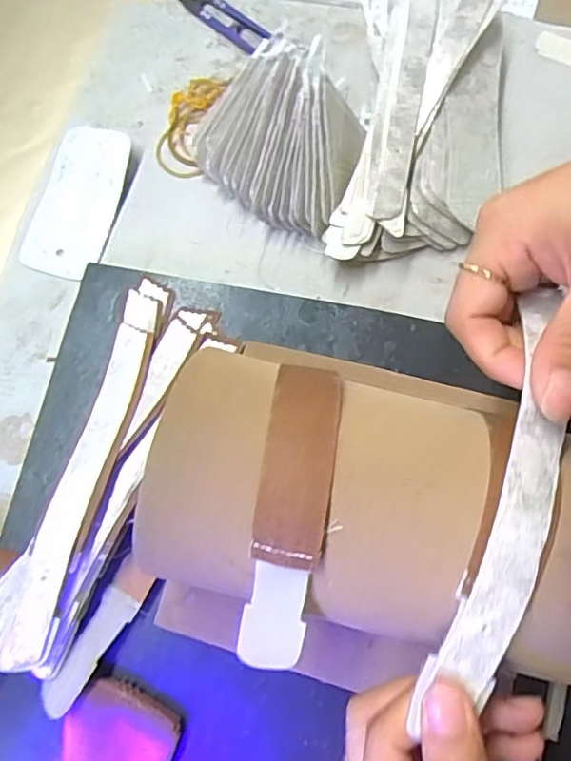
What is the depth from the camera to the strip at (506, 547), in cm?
21.4
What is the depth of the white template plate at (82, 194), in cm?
39.4
